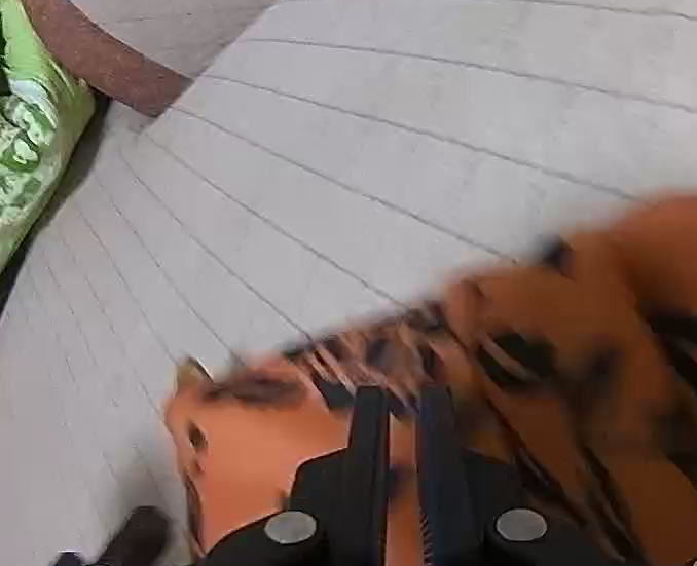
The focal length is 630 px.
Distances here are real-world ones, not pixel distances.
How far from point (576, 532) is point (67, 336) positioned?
0.50 m

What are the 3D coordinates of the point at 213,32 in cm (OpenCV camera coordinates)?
(-10.7, -19.1, 45.1)

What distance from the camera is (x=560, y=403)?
13.3 centimetres

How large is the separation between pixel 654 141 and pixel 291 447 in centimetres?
14.7

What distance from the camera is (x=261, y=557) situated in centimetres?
7.4

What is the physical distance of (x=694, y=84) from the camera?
0.16 m

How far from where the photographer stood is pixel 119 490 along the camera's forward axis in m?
0.36

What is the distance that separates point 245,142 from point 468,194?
0.19 metres

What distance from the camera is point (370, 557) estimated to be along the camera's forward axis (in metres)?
0.08

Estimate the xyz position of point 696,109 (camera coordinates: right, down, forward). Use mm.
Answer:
(103, -50, 162)

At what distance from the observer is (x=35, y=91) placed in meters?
0.50

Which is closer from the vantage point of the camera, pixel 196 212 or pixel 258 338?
pixel 258 338

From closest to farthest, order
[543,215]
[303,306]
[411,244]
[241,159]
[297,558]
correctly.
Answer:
1. [297,558]
2. [543,215]
3. [411,244]
4. [303,306]
5. [241,159]

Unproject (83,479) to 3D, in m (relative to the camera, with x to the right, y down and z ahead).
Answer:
(-0.190, 0.142, 0.409)

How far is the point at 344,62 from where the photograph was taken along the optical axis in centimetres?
31.0

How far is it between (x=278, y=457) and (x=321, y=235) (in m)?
0.12

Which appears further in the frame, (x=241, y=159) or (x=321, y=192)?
(x=241, y=159)

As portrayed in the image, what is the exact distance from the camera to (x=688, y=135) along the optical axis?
0.16 meters

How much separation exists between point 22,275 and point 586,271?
66.3cm

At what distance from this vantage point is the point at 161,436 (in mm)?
342

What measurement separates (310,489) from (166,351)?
0.29 metres

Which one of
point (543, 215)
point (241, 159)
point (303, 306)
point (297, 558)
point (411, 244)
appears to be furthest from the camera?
point (241, 159)

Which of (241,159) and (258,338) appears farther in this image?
(241,159)
